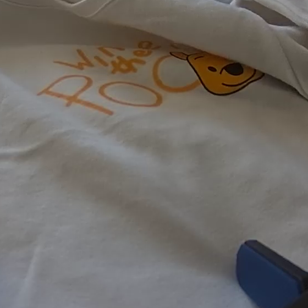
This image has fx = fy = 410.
the surface at (130,116) to the Pooh sweatshirt seen at (85,179) depth separation - 3.8 centimeters
the Pooh sweatshirt seen at (85,179)–the surface at (96,194) distance - 1.1 centimeters
range the surface at (199,22) to the surface at (142,231) - 14.7 centimeters
straight-line distance the surface at (31,215) to the surface at (304,243) - 10.8 centimeters
the surface at (31,215) depth value - 15.7 centimeters
more distant of the surface at (199,22) / the surface at (163,234) - the surface at (199,22)
depth to the surface at (142,231) - 15.4 centimeters
